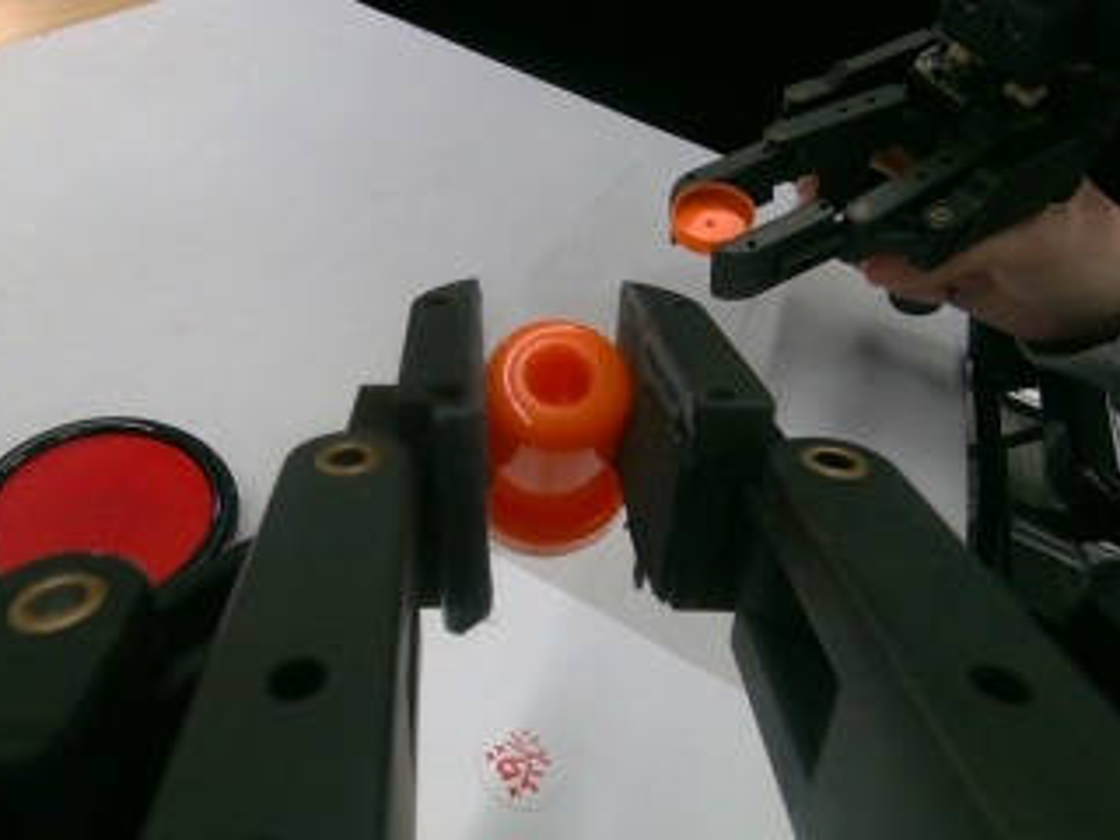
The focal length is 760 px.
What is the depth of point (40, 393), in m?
0.236
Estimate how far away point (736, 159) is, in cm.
25.7
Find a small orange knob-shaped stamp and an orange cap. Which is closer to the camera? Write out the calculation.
Small orange knob-shaped stamp: at (554, 369), depth ≈ 10.2 cm
Orange cap: at (712, 204), depth ≈ 25.0 cm
Compare the depths: 10.2 < 25.0
Closer to the camera: small orange knob-shaped stamp
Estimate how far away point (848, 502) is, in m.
0.069
